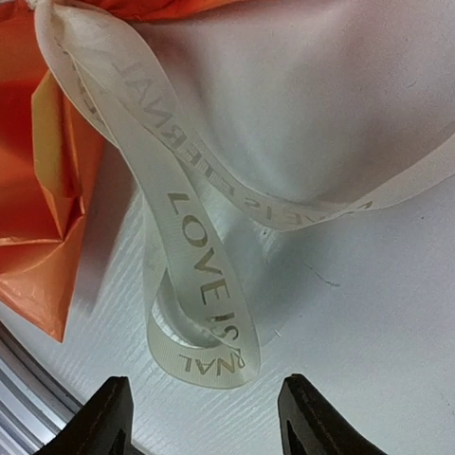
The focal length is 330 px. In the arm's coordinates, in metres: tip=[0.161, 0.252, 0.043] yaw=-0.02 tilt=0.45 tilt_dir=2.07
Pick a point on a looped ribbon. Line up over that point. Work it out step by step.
Looped ribbon: pixel (185, 336)
Going straight down, the gripper lands at: (235, 333)
Offset right in the picture ≈ -0.023 m
Offset up in the picture ≈ -0.003 m
Picture right, in the arm's axes = (cos(yaw), sin(yaw)) = (cos(-0.02), sin(-0.02)) = (1.000, -0.020)
Picture up, in the arm's axes = (-sin(yaw), cos(yaw)) = (0.020, 1.000)
Move = offset right * picture right + offset up * picture up = -0.023 * (1.000, -0.020) + (-0.003) * (0.020, 1.000) = (-0.023, -0.003) m
New position = tip + move = (0.161, 0.252) + (-0.023, -0.003) = (0.138, 0.249) m
Distance to move = sqrt((-0.023)^2 + (-0.003)^2) = 0.023 m
Already lined up (within 0.02 m)? 0.023 >= 0.02, so no
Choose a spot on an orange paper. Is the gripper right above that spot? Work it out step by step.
Orange paper: pixel (4, 155)
Going straight down, the gripper lands at: (235, 333)
Offset right in the picture ≈ -0.078 m
Offset up in the picture ≈ 0.078 m
Picture right, in the arm's axes = (cos(yaw), sin(yaw)) = (cos(-0.02), sin(-0.02)) = (1.000, -0.020)
Picture up, in the arm's axes = (-sin(yaw), cos(yaw)) = (0.020, 1.000)
Move = offset right * picture right + offset up * picture up = -0.078 * (1.000, -0.020) + 0.078 * (0.020, 1.000) = (-0.076, 0.080) m
New position = tip + move = (0.161, 0.252) + (-0.076, 0.080) = (0.085, 0.332) m
Distance to move = sqrt((-0.076)^2 + 0.080^2) = 0.110 m
Lined up (within 0.02 m)? 0.110 >= 0.02, so no
